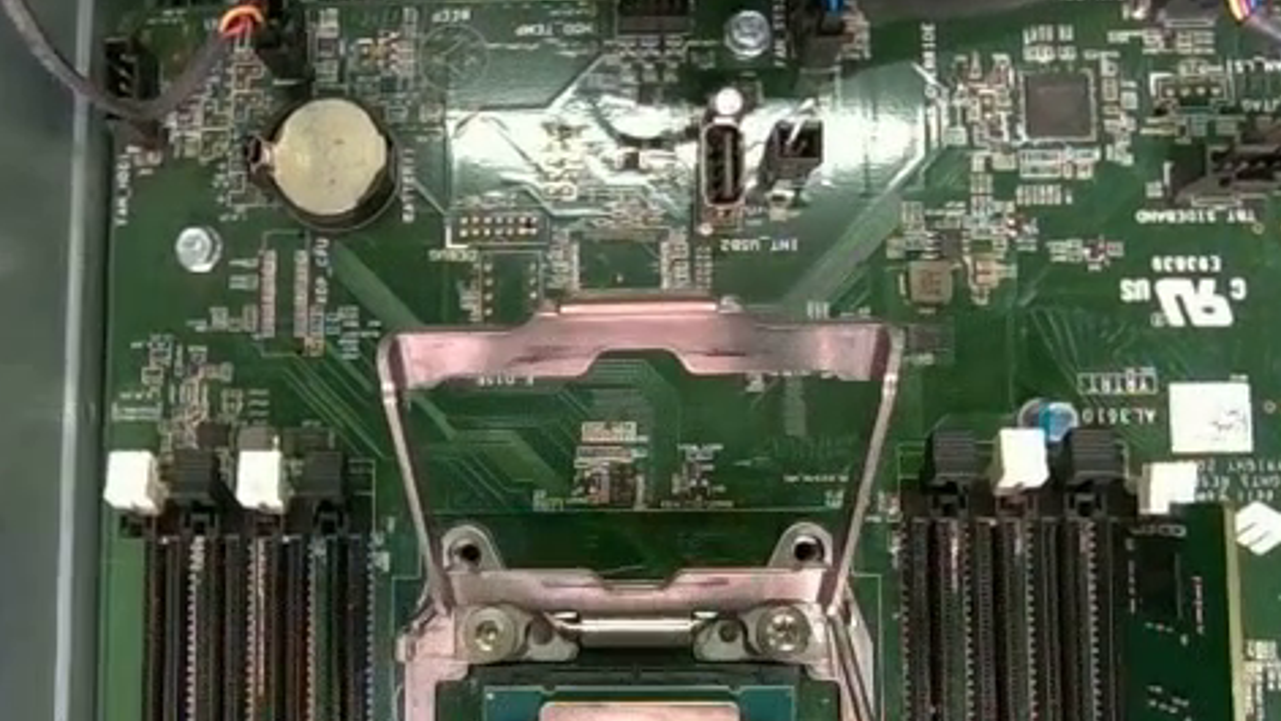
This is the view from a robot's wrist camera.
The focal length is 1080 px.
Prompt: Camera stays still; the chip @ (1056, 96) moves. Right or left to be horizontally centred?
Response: left

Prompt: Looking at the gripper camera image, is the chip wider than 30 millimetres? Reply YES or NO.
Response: NO

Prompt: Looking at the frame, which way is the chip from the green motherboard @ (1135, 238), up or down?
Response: up

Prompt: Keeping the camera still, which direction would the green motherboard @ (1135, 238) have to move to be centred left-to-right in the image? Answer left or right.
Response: left

